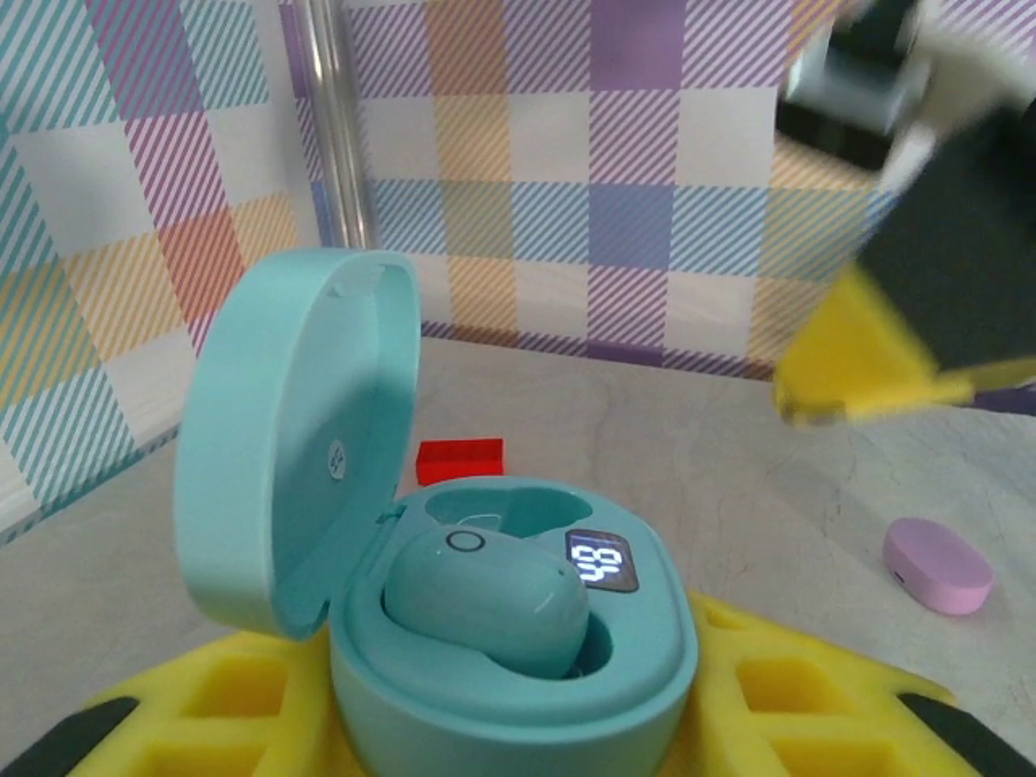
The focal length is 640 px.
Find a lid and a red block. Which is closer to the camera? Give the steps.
Lid: at (335, 449), depth ≈ 8.4 cm
Red block: at (444, 460), depth ≈ 46.8 cm
Compare the depths: 8.4 < 46.8
Closer: lid
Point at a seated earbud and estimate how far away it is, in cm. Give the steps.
Location: (488, 591)
Opposite edges: (398, 558), (585, 631)
Size in pixels = √((585 - 398)² + (631 - 558)²) = 201 px
Real size ≈ 2.1 cm
Depth = focal length · real size / size in pixels = 640 · 2.1 / 201 = 6.7 cm
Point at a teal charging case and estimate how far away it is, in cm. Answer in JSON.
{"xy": [293, 525], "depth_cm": 7.1}
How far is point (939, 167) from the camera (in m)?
0.15
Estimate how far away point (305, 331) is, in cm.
5.2
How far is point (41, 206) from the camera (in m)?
0.46
